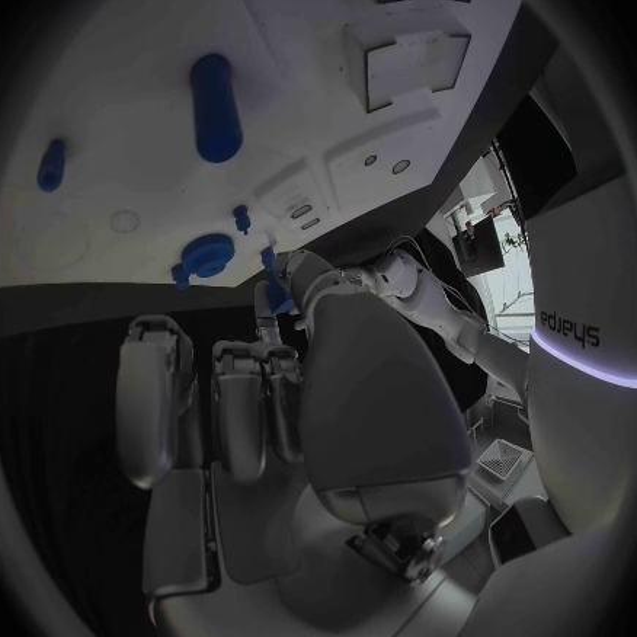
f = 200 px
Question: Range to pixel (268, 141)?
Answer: Approximately 11.0 centimetres.

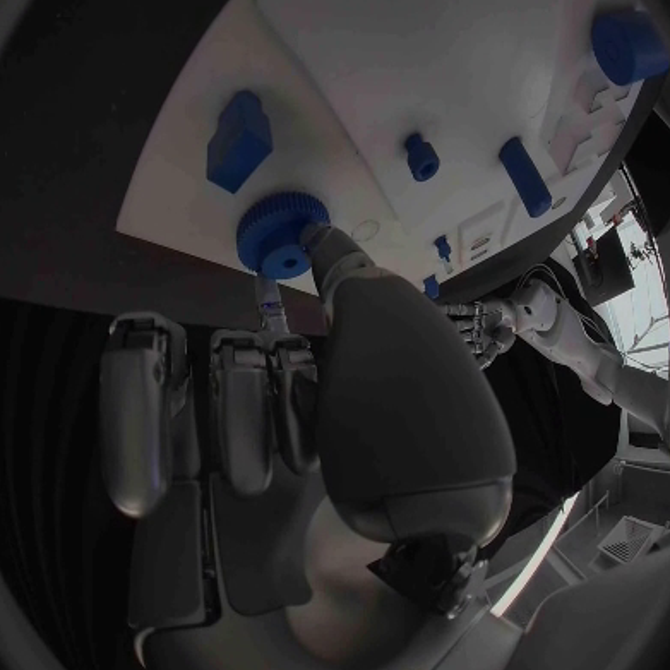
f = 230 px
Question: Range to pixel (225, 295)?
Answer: Approximately 19.4 centimetres.

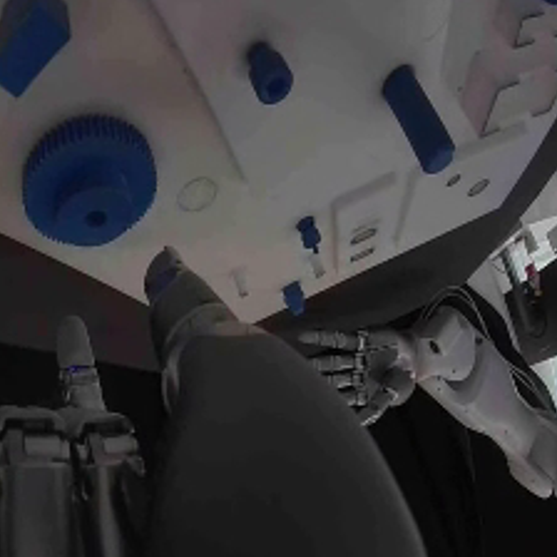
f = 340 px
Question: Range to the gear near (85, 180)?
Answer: Approximately 11.4 centimetres.

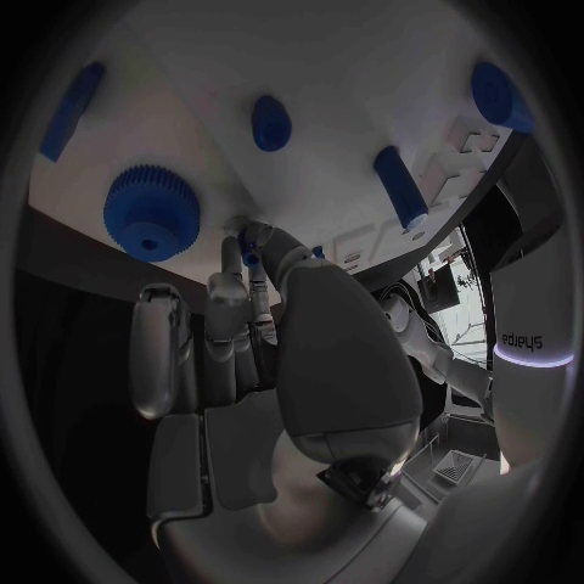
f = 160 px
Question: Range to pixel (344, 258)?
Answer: Approximately 21.8 centimetres.

